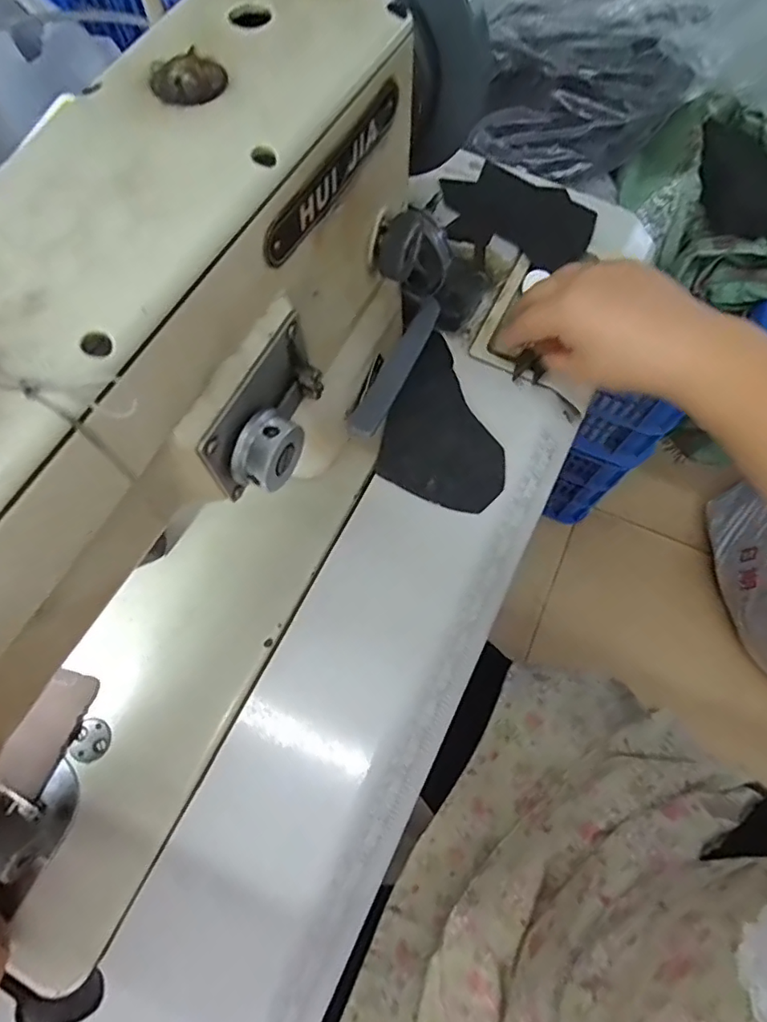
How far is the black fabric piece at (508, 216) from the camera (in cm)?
49.5
